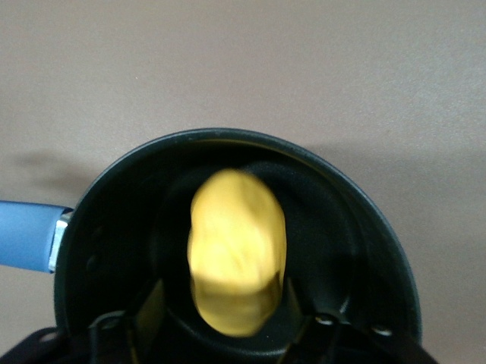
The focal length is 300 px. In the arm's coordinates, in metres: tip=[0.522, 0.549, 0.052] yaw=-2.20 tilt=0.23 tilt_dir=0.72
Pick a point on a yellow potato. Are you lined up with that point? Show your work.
Yellow potato: pixel (236, 257)
Where the gripper would land: (225, 289)
Error right in the image: about 0.012 m
Error up in the image: about 0.027 m
Image right, in the arm's axes = (cos(yaw), sin(yaw)) = (cos(-2.20), sin(-2.20)) = (-0.589, -0.808)
Image up, in the arm's axes = (-sin(yaw), cos(yaw)) = (0.808, -0.589)
Move = error right * image right + error up * image up = 0.012 * (-0.589, -0.808) + 0.027 * (0.808, -0.589) = (0.015, -0.026) m
New position = tip + move = (0.522, 0.549) + (0.015, -0.026) = (0.537, 0.523) m
Length of the move = sqrt(0.015^2 + (-0.026)^2) = 0.030 m
Lined up (within 0.02 m)? 0.030 >= 0.02, so no
